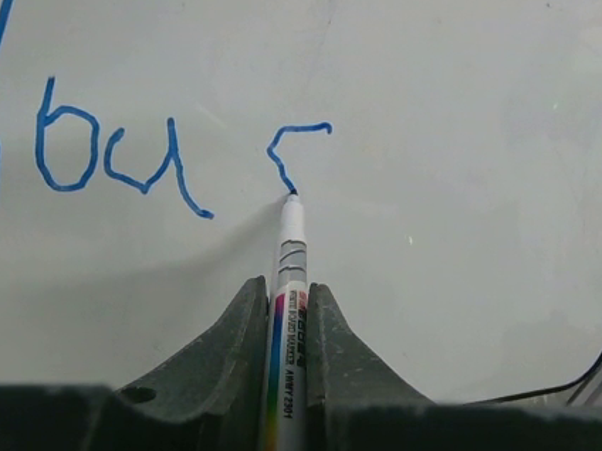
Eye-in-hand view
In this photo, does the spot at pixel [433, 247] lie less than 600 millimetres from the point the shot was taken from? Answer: Yes
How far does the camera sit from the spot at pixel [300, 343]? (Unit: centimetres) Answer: 11.7 centimetres
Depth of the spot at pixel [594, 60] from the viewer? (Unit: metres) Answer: 0.219 metres
